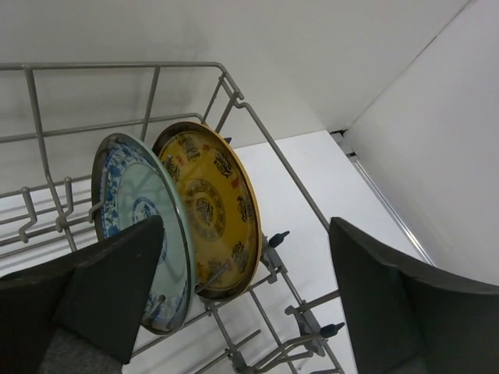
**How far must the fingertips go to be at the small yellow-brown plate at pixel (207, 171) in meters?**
About 0.106 m.

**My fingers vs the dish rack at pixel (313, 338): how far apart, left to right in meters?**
0.055 m right.

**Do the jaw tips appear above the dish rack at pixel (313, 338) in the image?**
Yes.

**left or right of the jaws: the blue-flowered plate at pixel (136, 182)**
Left.

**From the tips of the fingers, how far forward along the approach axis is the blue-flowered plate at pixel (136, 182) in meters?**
About 0.062 m.

